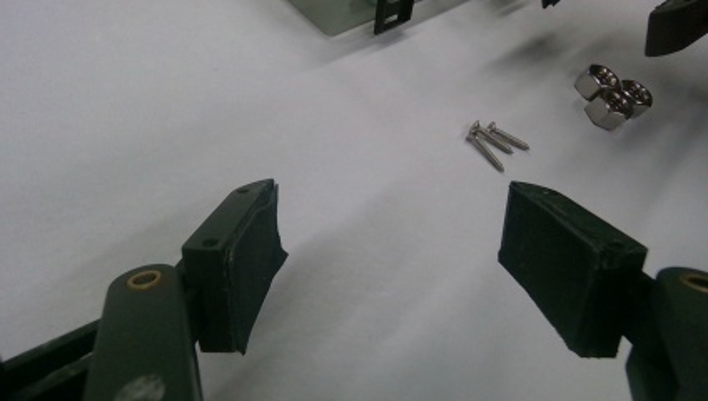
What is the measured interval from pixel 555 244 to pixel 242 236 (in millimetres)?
61

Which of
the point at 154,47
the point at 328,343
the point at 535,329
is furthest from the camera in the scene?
the point at 154,47

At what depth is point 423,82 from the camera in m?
0.192

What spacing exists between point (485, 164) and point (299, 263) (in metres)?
0.102

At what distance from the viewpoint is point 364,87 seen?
0.591 ft

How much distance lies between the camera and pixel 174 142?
140 millimetres

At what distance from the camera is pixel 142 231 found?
122 mm

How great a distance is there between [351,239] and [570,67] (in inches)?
7.81

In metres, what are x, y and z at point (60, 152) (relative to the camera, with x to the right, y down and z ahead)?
(-0.105, -0.017, 0.128)

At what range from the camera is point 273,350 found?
0.114 meters

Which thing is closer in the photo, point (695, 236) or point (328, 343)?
point (328, 343)

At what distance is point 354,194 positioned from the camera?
149mm

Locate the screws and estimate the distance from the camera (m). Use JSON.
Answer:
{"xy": [493, 142], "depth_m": 0.182}

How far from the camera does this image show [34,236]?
11.3cm

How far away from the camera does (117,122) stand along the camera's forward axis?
139 mm

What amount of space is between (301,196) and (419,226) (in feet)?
0.163

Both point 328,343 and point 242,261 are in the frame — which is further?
point 328,343

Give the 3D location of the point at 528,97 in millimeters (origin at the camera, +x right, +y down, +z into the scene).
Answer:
(100, -59, 208)

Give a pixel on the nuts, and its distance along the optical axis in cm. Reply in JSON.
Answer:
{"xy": [613, 96], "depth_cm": 20.9}
